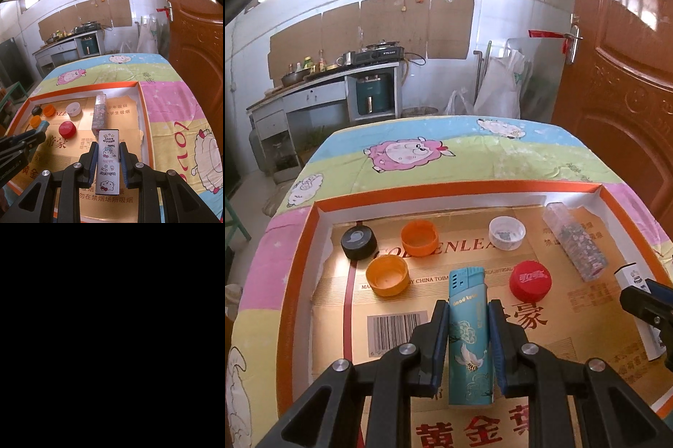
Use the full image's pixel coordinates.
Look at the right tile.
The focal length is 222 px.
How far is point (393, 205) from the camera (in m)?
0.184
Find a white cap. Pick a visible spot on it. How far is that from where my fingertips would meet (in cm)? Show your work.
Where the fingertips would meet: at (469, 307), depth ≈ 13.1 cm
White cap: at (507, 233), depth ≈ 17.9 cm
Ahead = object depth − fingertip depth = 17.9 − 13.1 = 4.8 cm
Right of the fingertips ≈ 3.1 cm
Down from the fingertips ≈ -4.7 cm
Distance = √(ahead² + right² + down²) = √(4.8² + 3.1² + (-4.7)²) = 7.4 cm
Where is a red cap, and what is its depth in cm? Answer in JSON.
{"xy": [530, 284], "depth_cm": 14.5}
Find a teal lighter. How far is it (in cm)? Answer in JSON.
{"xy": [470, 336], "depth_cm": 10.9}
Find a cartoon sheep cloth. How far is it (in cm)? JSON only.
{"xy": [407, 155], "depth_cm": 28.0}
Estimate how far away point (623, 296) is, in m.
0.130
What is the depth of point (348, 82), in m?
0.923
